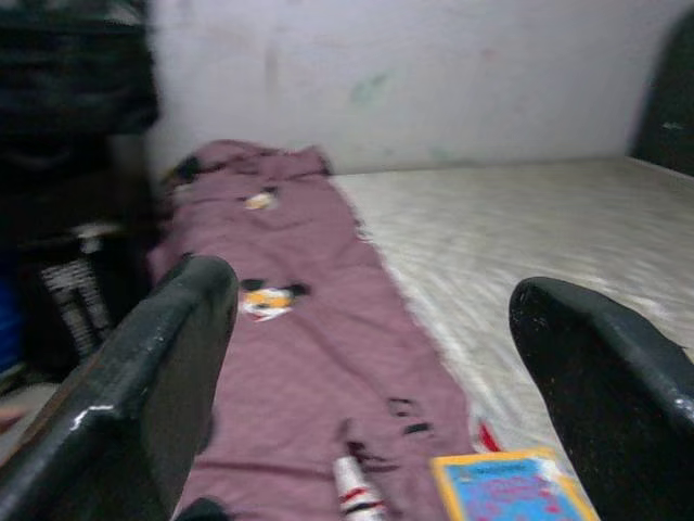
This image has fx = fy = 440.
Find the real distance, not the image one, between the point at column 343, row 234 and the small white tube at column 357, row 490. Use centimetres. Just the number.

62.9

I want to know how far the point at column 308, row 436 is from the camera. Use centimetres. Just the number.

50.6

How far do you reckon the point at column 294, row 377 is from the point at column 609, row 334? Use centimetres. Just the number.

56.3

